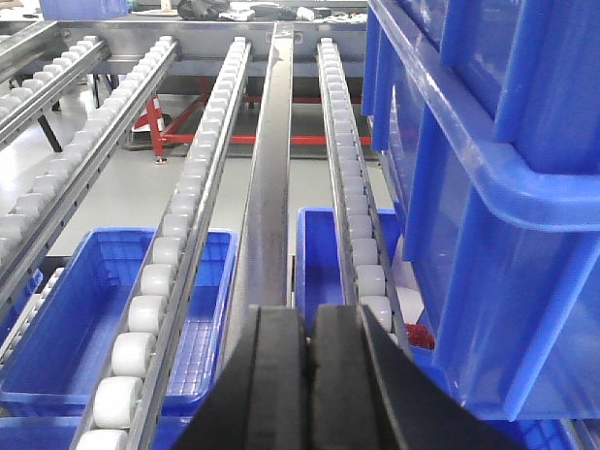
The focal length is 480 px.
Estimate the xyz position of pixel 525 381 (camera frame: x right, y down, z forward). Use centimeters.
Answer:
(11.8, 8.2, 25.4)

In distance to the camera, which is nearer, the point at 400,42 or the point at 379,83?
the point at 400,42

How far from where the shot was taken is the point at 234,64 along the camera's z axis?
836 mm

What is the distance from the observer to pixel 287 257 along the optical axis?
378 mm

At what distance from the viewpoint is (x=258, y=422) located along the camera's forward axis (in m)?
0.077

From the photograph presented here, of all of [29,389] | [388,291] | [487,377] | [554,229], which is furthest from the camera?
[29,389]

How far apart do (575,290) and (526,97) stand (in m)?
0.086

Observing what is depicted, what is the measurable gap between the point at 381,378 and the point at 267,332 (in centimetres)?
2.9

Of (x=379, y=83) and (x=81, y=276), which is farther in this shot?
(x=81, y=276)

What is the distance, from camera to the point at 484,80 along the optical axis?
0.242m

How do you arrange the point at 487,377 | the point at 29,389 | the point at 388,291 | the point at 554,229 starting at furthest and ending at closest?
the point at 29,389 > the point at 388,291 > the point at 487,377 > the point at 554,229

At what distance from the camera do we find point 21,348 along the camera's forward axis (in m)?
0.796

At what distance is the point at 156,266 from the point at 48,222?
0.153m

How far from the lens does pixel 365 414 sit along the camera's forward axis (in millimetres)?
80

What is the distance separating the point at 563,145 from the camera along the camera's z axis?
183 mm

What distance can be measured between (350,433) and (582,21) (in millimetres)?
163

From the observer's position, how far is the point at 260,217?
1.402ft

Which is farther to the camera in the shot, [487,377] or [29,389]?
[29,389]

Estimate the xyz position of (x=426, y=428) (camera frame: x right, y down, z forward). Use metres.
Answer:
(0.018, 0.029, 0.069)

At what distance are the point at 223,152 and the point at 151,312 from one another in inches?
10.80

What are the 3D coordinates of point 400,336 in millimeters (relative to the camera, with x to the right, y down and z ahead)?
(78, 86, 375)

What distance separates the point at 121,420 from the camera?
0.974 feet

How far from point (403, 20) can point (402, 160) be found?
12.0 cm
